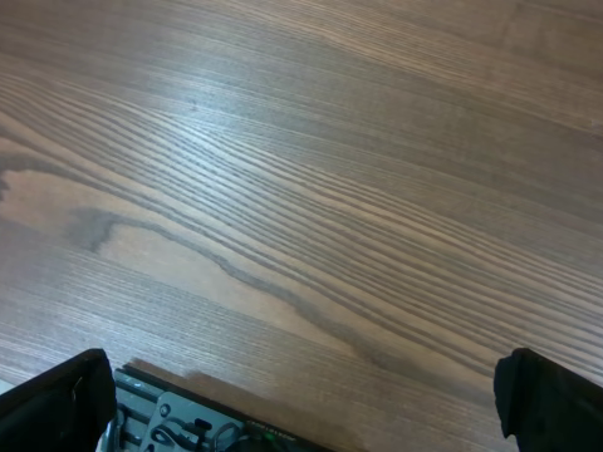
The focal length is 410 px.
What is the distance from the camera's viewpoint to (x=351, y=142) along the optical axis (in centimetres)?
38.7

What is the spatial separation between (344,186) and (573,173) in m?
0.210

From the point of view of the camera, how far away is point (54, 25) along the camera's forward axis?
430mm

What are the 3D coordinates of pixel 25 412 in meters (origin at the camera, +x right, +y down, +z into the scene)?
(-0.047, 0.032, 0.069)

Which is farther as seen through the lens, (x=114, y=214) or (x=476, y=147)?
(x=114, y=214)

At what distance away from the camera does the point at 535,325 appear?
35.5 cm

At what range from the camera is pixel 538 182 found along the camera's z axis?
0.367 m

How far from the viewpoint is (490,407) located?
35.1 cm

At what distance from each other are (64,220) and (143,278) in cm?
10.2

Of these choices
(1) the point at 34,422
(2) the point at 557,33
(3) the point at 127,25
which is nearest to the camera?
(1) the point at 34,422

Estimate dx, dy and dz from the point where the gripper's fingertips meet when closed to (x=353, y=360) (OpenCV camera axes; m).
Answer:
(0.046, 0.088, 0.271)

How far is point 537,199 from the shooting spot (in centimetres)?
36.6

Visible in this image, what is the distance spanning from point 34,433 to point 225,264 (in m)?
0.316

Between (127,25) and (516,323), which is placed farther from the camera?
(127,25)

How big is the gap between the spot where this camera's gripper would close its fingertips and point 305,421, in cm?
30.5

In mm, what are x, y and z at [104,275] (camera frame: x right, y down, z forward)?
(-190, 48, 397)

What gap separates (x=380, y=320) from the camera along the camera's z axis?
36.8cm

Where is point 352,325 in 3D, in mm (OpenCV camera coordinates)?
(46, 91, 370)

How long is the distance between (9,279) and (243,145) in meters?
0.267

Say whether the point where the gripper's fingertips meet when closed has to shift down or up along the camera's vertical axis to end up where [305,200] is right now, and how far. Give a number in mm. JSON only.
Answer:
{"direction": "up", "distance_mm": 58}

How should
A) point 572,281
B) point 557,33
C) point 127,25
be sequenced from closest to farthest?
1. point 572,281
2. point 557,33
3. point 127,25

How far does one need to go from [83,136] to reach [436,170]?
350mm

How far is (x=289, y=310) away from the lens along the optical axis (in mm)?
377

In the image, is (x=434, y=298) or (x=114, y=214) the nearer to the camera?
(x=434, y=298)

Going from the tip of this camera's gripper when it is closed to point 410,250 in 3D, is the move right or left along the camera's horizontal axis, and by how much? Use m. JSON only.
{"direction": "right", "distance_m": 0.099}

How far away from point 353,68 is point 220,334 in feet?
0.932

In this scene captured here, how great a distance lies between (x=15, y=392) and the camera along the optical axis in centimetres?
7.3
